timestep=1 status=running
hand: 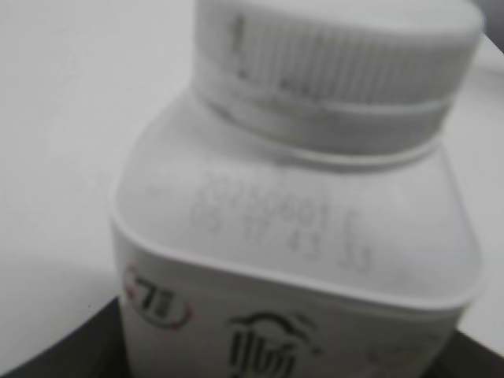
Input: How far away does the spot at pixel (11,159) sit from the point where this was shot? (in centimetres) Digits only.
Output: 19.2
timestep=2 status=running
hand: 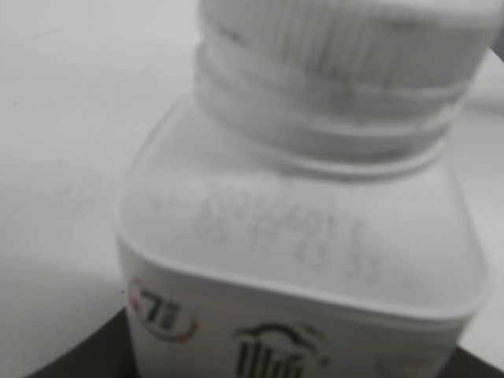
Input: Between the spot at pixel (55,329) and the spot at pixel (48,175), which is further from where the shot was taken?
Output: spot at pixel (48,175)
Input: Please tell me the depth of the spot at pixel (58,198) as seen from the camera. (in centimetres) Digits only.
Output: 18.0
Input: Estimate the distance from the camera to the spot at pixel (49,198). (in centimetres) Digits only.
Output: 17.9
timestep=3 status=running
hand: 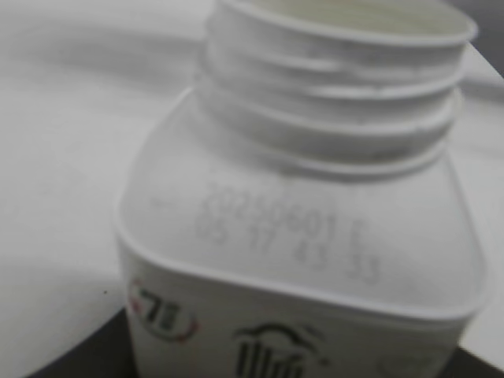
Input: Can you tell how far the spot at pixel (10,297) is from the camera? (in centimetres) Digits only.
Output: 14.3
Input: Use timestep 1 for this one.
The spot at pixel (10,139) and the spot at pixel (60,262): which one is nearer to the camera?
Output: spot at pixel (60,262)
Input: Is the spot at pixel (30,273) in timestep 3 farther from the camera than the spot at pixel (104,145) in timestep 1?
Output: no
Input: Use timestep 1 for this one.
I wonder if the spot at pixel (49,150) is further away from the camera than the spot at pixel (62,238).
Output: yes
